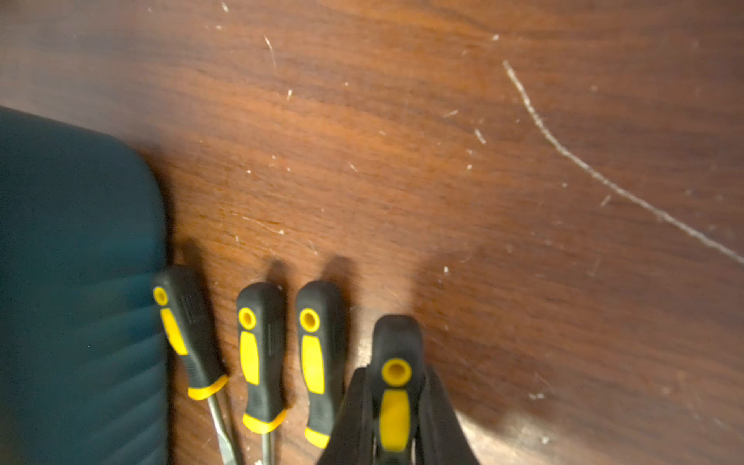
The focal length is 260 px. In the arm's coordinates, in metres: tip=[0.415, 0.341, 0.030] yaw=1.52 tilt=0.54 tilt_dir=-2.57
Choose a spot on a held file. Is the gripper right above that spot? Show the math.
Held file: at (396, 345)
Where the gripper would land: (394, 385)
Gap right in the image ≈ 0.007 m
Gap up in the image ≈ 0.024 m
Image right, in the arm's axes = (cos(yaw), sin(yaw)) = (cos(1.52), sin(1.52)) = (0.051, 0.999)
Image up, in the arm's axes = (-sin(yaw), cos(yaw)) = (-0.999, 0.051)
Move = gap right · image right + gap up · image up = 0.007 · (0.051, 0.999) + 0.024 · (-0.999, 0.051) = (-0.024, 0.008) m
Target = tip + move = (0.415, 0.341) + (-0.024, 0.008) = (0.391, 0.349) m
Length of the move = √((-0.024)² + 0.008²) = 0.025 m
Lined up (within 0.02 m)? 0.025 ≥ 0.02, so no
